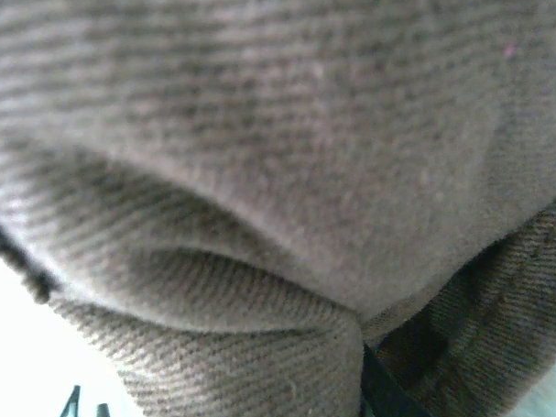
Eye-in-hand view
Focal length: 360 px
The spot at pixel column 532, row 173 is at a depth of 3 in.
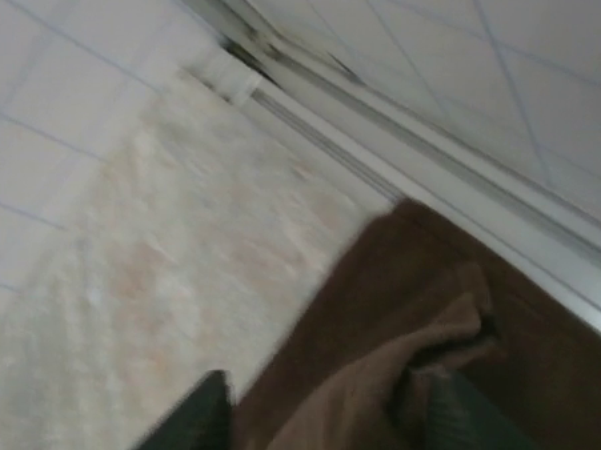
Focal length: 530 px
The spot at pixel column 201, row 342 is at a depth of 14 in.
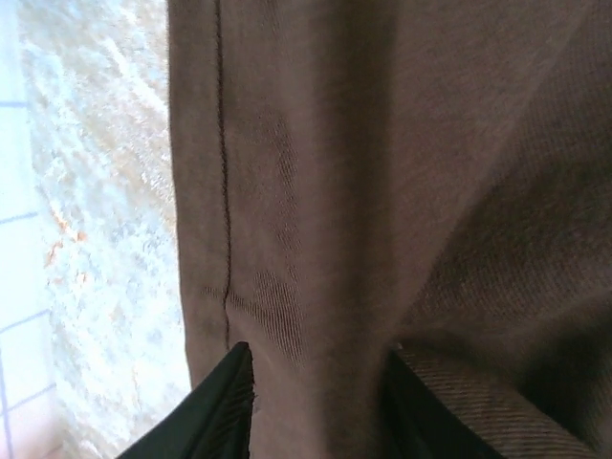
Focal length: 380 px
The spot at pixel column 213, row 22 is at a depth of 6 in.
